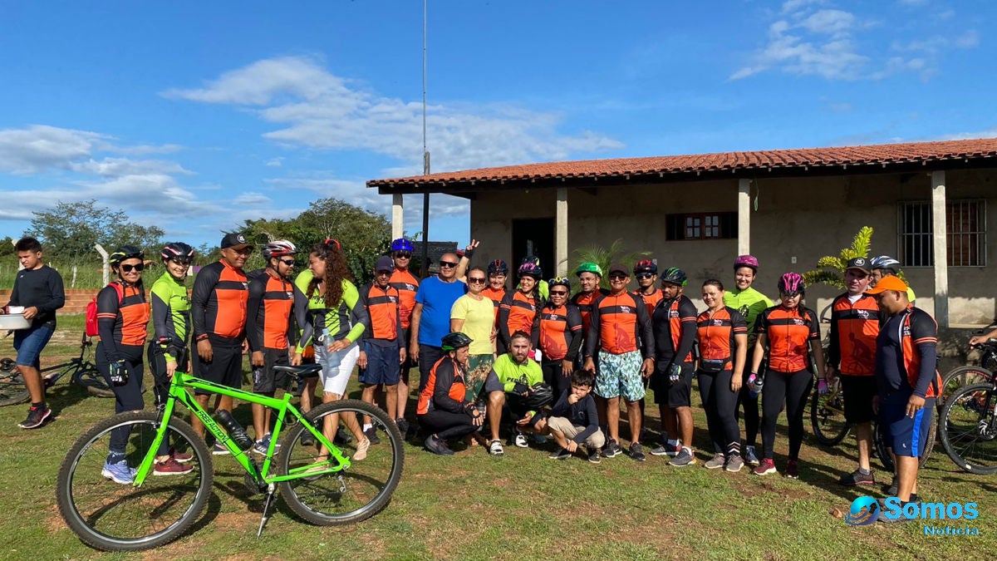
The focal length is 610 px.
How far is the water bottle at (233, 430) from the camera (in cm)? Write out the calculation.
Endpoints: (217, 409), (249, 448)
Physical size ≈ 30.2 cm
Apparent size = √((249 - 217)² + (448 - 409)²) = 50 px
Depth = focal length · physical size / apparent size = 610 · 30.2 / 50 = 368.4 cm
